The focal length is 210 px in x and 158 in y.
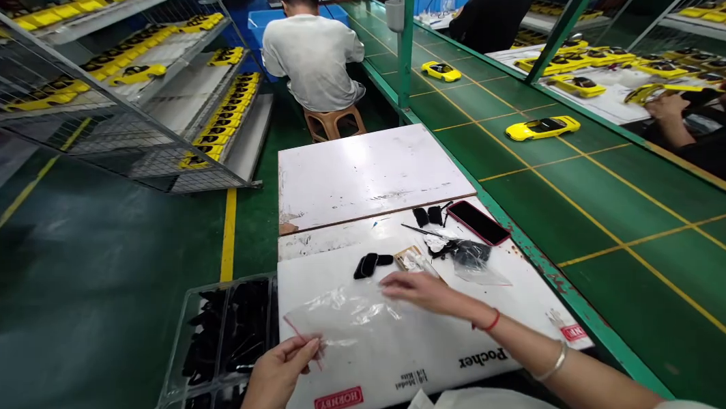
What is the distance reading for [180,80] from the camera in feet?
4.89

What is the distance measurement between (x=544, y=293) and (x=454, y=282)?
0.21 metres

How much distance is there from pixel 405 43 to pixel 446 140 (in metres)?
0.45

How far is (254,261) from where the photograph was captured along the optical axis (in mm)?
1404

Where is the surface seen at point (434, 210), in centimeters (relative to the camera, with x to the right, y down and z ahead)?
(21.2, 2.3, 61.2)

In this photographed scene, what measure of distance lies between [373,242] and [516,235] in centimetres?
39.1

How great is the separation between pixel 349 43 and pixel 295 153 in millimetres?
965

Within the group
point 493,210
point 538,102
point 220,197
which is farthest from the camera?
point 220,197

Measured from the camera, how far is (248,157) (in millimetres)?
1741

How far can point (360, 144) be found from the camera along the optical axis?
796 millimetres

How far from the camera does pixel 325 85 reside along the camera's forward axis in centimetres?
117.5

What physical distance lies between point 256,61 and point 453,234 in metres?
2.53

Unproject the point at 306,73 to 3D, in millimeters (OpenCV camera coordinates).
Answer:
(-304, -941, 1077)

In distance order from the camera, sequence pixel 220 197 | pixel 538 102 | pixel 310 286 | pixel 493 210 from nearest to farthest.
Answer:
1. pixel 310 286
2. pixel 493 210
3. pixel 538 102
4. pixel 220 197

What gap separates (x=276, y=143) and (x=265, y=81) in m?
1.00

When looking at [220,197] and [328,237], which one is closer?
[328,237]

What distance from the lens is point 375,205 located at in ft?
2.14

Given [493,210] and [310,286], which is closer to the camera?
[310,286]

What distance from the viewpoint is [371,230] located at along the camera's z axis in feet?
2.01

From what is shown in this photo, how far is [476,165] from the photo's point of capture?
70.2 centimetres

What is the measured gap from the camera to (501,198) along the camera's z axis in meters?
0.63

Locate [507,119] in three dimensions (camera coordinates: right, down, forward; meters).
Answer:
(0.602, -0.468, 0.803)
